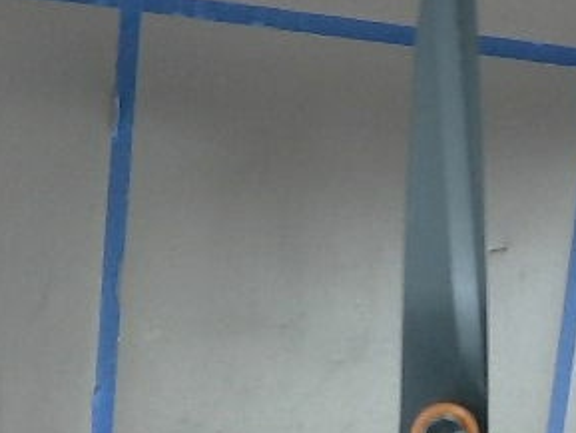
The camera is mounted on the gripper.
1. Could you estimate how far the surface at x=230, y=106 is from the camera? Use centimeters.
roughly 45.7cm
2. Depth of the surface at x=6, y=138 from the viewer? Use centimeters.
roughly 45.0cm
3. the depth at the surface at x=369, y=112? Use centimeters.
roughly 46.2cm
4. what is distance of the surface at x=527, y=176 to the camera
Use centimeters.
roughly 46.9cm
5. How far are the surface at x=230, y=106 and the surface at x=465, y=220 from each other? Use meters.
roughly 0.321m
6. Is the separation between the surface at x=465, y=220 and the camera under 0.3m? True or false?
true
